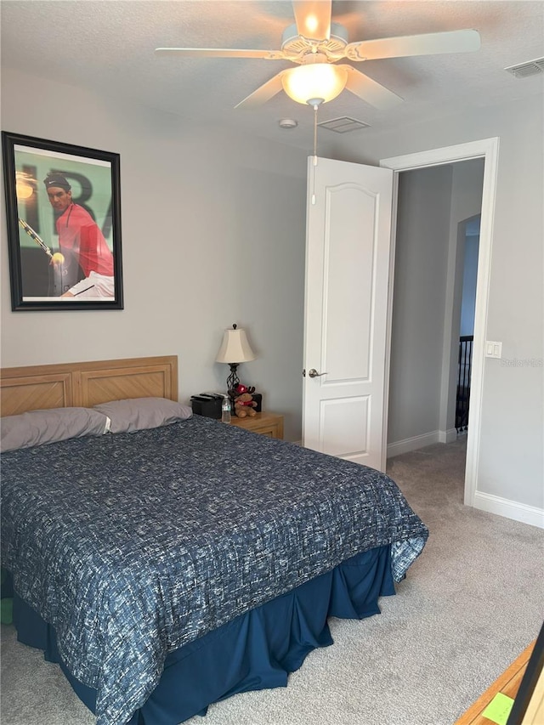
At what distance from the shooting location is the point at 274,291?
450 centimetres

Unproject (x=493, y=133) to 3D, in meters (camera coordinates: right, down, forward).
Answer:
(1.45, -1.50, 3.55)

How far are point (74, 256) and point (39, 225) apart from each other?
0.86 feet

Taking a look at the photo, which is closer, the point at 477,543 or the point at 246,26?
the point at 246,26

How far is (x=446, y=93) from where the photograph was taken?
3.30m

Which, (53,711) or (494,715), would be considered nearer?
(494,715)

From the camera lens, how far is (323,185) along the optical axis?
12.5 feet

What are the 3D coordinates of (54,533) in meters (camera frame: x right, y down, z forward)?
(-0.78, 0.62, 1.95)

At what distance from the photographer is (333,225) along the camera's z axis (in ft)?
12.7

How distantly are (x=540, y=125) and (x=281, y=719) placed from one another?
3.48 meters

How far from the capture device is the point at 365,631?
2.41 m

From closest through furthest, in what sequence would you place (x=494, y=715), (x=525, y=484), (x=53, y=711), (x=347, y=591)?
1. (x=494, y=715)
2. (x=53, y=711)
3. (x=347, y=591)
4. (x=525, y=484)

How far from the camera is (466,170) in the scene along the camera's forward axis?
5.18 m

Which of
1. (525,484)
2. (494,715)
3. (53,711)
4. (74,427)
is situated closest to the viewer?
(494,715)

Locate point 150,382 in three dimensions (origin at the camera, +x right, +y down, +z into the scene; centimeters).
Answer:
(-84, 14, 372)

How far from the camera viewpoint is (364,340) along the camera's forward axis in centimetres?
413

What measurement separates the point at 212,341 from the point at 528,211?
7.60 feet

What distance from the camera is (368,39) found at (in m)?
2.66

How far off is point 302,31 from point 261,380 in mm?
2818

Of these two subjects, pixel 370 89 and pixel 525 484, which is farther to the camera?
pixel 525 484

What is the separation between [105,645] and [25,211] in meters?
2.41

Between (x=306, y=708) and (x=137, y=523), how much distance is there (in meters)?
0.91

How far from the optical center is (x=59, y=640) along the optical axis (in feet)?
5.92
